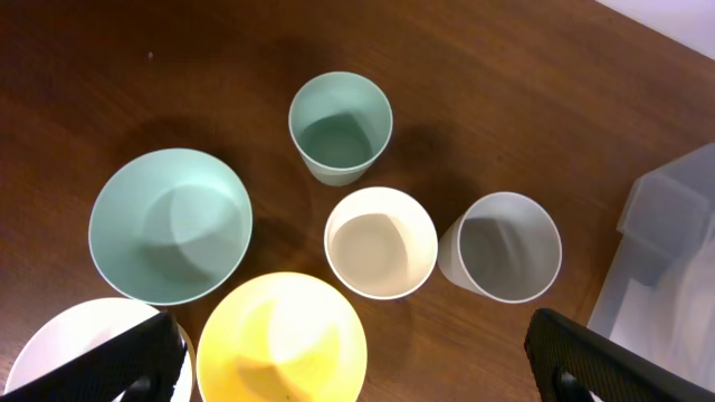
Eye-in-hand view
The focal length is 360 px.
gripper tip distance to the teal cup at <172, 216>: 27.7 centimeters
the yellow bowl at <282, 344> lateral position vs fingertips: 6.3 centimeters to the left
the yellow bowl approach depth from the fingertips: 14.8 centimeters
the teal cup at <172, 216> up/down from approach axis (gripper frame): 7.9 centimeters down
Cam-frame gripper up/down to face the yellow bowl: Down
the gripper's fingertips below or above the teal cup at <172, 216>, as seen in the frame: Below
